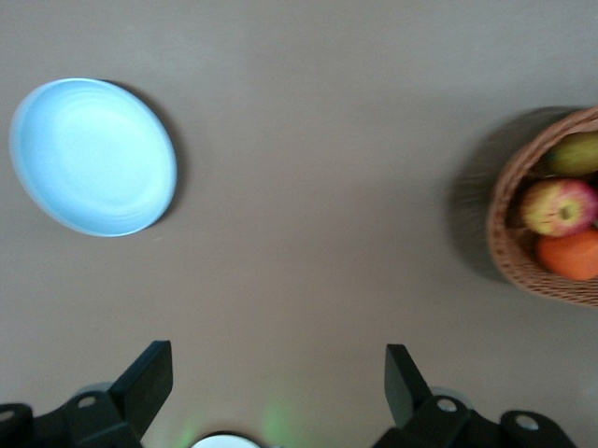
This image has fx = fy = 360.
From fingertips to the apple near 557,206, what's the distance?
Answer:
39 centimetres
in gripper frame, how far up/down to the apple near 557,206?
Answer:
up by 6 centimetres
